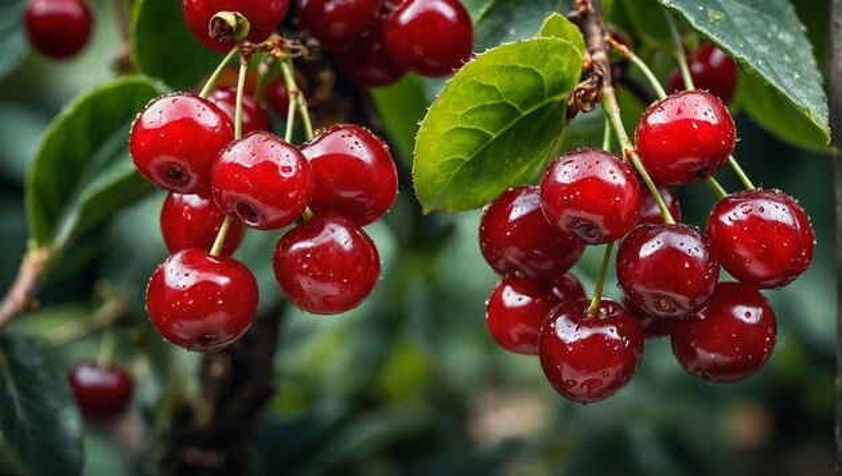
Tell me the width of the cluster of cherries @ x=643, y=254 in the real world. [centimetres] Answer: Close to 6.3cm.
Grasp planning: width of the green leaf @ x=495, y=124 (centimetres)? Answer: About 2.6cm, judging by the image.
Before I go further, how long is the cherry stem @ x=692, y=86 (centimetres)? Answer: Best guess, 4.3cm.
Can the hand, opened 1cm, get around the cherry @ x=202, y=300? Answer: nope
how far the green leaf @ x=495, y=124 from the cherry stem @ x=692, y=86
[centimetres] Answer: Best guess: 4.2cm.
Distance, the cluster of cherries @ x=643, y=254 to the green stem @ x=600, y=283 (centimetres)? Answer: The distance is about 1.3cm.
